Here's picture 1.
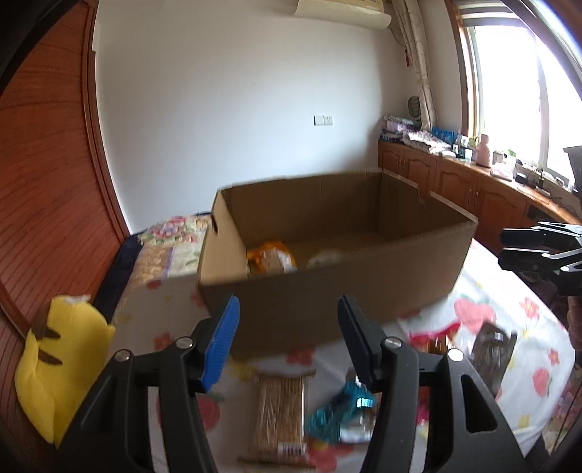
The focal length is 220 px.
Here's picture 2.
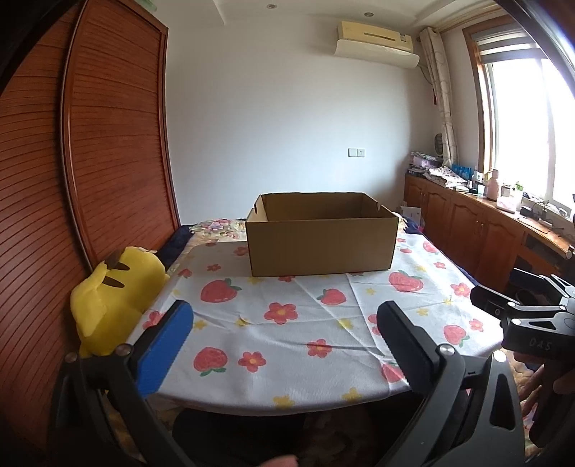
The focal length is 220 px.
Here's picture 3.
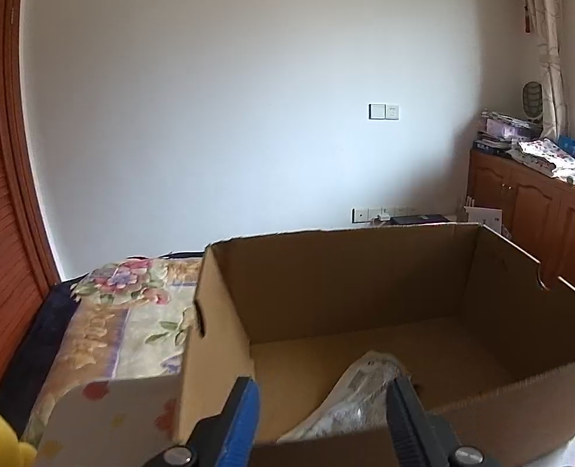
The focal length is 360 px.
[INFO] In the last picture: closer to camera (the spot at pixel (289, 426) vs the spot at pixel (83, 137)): The spot at pixel (289, 426)
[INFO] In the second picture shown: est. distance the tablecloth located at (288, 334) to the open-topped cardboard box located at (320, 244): 183 millimetres
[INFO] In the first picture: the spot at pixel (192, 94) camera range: 1377 millimetres
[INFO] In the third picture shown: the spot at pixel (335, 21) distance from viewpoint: 1640 millimetres
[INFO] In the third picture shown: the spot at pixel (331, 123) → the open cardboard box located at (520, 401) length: 1836 millimetres
